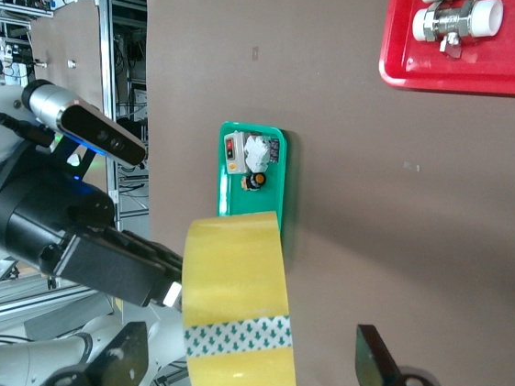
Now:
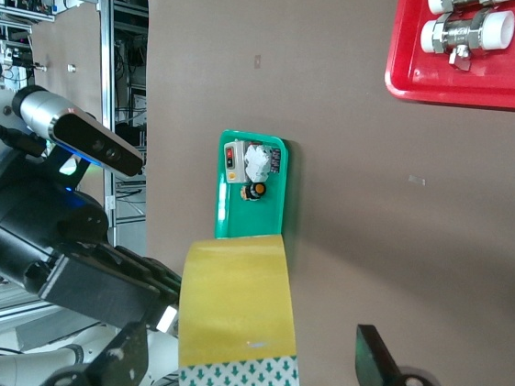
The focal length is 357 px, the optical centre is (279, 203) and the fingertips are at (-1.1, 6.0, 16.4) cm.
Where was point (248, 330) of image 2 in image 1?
[245, 294]
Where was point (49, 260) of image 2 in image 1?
[61, 243]
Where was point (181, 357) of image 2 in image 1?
[185, 319]
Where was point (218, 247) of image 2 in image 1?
[216, 223]
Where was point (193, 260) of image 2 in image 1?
[194, 235]
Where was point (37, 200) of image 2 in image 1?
[48, 188]
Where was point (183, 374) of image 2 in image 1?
[187, 334]
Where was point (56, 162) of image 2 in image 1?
[64, 153]
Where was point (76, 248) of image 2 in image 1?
[86, 231]
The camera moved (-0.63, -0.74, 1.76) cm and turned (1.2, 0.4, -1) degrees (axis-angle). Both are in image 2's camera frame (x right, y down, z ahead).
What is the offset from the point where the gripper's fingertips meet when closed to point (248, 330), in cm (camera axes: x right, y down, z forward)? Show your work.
In image 1: (245, 294)
Lens distortion: small
Corrected for the turn = (245, 294) rotated by (-1.2, -0.4, 1) degrees = (241, 301)
Disparity in y = 301 - 330 = -29 px
Pixels from centre = 301 - 203 = 98 px
Depth = (focal length * move down - pixels from centre * move ahead) / disparity = (357 * (-0.74) - 98 * 1.76) / (-29) = (-264.18 - 172.48) / (-29) = -436.66 / (-29) = 15.1 cm
Right of the camera = (x - centre x) * depth / focal length = (248 - 279) * 15.1 / 357 = -1.3 cm
Down from the camera = (y - centre y) * depth / focal length = (330 - 203) * 15.1 / 357 = 5.4 cm
From the fingertips = (right, down, depth) - fingertips = (-1.3, 5.4, 15.1) - (-1.1, 6.0, 16.4) = (-0.2, -0.6, -1.3) cm
Would closing now pinch that exact spot? yes
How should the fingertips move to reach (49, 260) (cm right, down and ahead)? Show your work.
In image 1: (61, 243)
Lens distortion: small, but the parallax is too slight for a reliable depth
Estimated depth: about 23.7 cm
Right of the camera: about -15.5 cm
Down from the camera: about 3.9 cm
From the fingertips = (right, down, depth) - fingertips = (-15.5, 3.9, 23.7) - (-1.1, 6.0, 16.4) = (-14.4, -2.1, 7.3) cm
Would closing now pinch that exact spot? no
